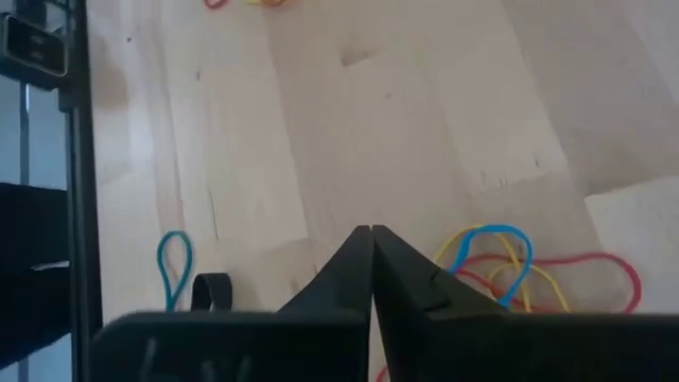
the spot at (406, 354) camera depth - 3 inches
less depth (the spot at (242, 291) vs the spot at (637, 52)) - the spot at (637, 52)
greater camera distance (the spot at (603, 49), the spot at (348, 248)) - the spot at (603, 49)
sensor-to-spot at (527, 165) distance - 7 inches
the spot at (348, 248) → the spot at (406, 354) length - 1 inch
